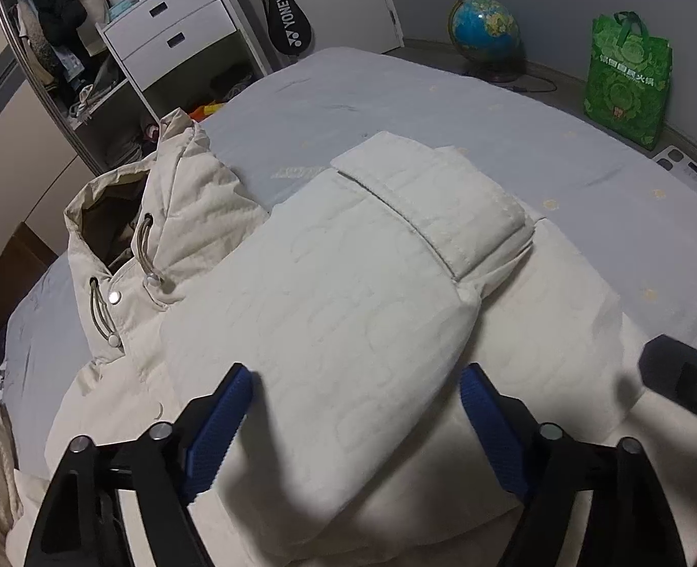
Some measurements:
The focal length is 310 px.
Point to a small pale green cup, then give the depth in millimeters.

I can't tell, because I don't see any small pale green cup.

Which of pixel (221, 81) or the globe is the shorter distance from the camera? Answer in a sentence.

Between pixel (221, 81) and the globe, the lens is nearest to the globe.

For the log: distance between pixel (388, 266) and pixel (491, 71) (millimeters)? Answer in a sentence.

A straight line from pixel (388, 266) to pixel (491, 71) would be 1524 millimeters long.

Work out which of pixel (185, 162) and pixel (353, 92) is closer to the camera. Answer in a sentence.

Depth-wise, of pixel (185, 162) and pixel (353, 92), the nearer is pixel (185, 162).

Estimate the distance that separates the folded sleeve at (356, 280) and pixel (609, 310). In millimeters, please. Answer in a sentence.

distance from the folded sleeve at (356, 280) to pixel (609, 310) is roughly 123 millimeters

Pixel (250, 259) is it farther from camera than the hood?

No.

